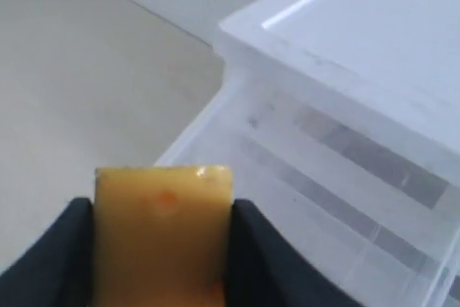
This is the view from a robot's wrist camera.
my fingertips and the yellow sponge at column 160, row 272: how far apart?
It measures 0.5 inches.
